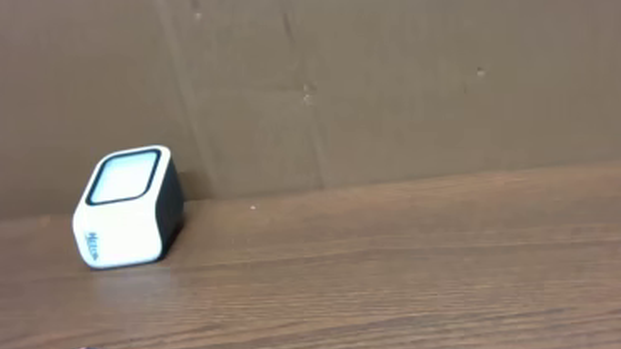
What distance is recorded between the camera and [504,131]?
576 mm

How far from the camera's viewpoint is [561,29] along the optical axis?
1.712 ft

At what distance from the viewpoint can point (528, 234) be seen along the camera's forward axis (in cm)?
46.2

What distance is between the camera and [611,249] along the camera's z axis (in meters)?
0.41

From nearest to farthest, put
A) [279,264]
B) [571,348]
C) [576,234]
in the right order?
[571,348] < [576,234] < [279,264]

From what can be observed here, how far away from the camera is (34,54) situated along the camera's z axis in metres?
0.69

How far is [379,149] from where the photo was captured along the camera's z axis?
62.2cm

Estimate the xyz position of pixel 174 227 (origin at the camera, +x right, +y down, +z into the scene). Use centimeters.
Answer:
(-15.0, 6.0, 61.6)

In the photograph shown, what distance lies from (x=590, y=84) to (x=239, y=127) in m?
0.39

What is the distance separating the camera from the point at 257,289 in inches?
18.79

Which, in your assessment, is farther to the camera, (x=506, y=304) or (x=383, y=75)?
(x=383, y=75)

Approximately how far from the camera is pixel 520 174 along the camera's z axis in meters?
0.57

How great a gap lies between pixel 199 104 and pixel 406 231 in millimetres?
297

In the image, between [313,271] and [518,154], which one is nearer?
[313,271]

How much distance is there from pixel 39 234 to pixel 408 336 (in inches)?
21.02

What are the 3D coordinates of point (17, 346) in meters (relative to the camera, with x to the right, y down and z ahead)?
(-0.252, 0.149, 0.478)

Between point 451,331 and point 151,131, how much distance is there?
464mm

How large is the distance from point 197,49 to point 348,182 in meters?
0.23

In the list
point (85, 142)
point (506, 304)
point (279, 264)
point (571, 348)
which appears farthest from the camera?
point (85, 142)

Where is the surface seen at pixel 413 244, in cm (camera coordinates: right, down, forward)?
(9.5, 6.4, 48.9)

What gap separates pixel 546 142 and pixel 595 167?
0.06 m

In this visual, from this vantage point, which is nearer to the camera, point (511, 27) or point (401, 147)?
point (511, 27)

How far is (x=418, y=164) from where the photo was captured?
0.62m
